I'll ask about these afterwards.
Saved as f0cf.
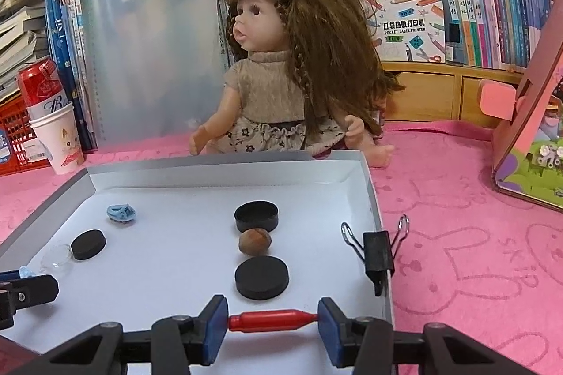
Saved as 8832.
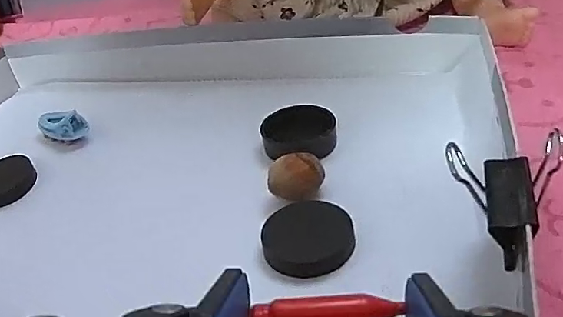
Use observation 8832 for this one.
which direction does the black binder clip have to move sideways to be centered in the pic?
left
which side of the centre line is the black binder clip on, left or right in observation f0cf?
right
